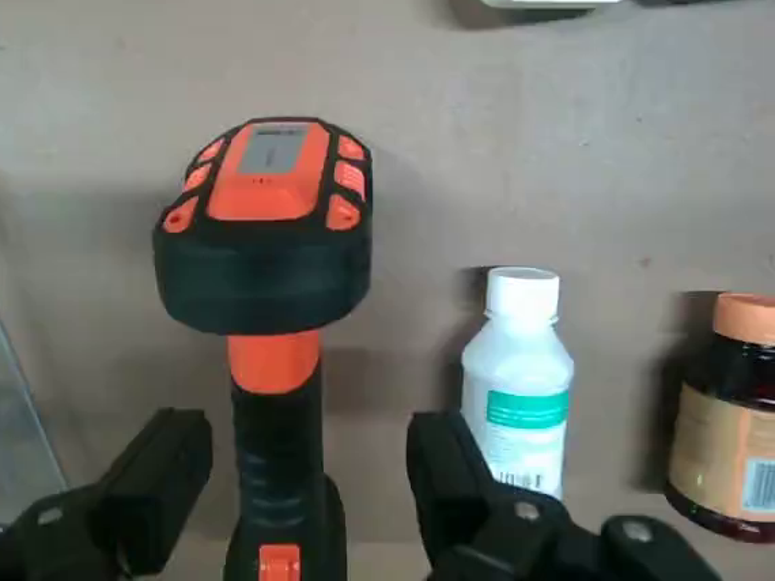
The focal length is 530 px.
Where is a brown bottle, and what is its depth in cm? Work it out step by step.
Pixel: (725, 432)
Opposite edges: (720, 294), (720, 534)
Size in the image = 534 - 294 = 240 px
Actual size ≈ 10.0 cm
Distance = focal length · actual size / size in the image = 530 · 10.0 / 240 = 22.1 cm
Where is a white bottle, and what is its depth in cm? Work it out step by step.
Pixel: (522, 384)
Opposite edges: (462, 376), (570, 386)
Size in the image = √((570 - 462)² + (386 - 376)²) = 108 px
Actual size ≈ 4.3 cm
Distance = focal length · actual size / size in the image = 530 · 4.3 / 108 = 21.1 cm
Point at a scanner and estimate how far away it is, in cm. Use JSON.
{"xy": [265, 289], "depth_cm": 14.4}
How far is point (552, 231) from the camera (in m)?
0.237
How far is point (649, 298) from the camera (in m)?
0.242
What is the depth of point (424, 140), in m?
0.230
